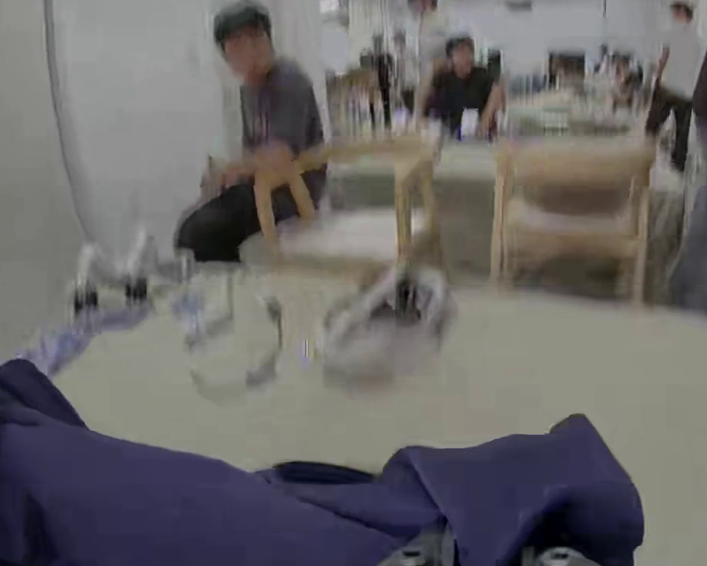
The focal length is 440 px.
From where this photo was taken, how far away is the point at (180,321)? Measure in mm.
1122 mm
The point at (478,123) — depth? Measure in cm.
281.6 cm
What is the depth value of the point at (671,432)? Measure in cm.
48.7 cm
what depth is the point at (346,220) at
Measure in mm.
1682 mm
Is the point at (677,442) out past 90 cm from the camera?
no
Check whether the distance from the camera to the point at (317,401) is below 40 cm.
no
